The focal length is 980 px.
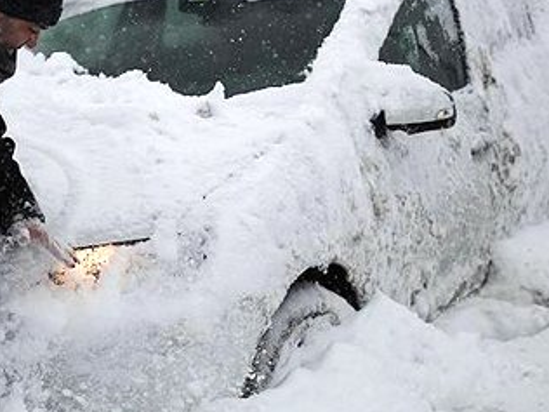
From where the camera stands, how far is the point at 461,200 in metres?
4.19

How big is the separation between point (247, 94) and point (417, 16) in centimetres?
120

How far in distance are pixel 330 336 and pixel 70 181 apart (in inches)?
37.4

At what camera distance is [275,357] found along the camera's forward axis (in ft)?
9.73

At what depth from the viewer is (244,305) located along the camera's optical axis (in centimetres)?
277

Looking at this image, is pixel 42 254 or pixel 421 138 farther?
pixel 421 138

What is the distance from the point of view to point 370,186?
3447 millimetres

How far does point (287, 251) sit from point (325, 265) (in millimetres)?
255

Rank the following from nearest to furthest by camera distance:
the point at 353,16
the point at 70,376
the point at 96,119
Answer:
the point at 70,376 → the point at 96,119 → the point at 353,16

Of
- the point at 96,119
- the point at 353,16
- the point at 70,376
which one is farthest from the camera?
the point at 353,16

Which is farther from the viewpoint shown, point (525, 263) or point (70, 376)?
point (525, 263)

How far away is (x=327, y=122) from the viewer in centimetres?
332

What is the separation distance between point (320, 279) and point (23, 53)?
1.76m

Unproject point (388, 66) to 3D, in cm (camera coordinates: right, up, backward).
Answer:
(42, 52, -363)

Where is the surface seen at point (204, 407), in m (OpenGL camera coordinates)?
(-0.19, -0.55, -2.69)

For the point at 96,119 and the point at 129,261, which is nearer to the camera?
the point at 129,261

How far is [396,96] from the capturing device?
3.50m

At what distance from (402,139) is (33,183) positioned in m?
1.45

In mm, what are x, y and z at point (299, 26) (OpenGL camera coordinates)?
(106, 750, -4063)

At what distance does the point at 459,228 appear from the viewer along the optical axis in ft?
13.8

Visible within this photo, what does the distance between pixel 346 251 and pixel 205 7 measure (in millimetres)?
1521

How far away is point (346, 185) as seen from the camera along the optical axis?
3.27 meters

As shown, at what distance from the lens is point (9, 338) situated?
8.71ft
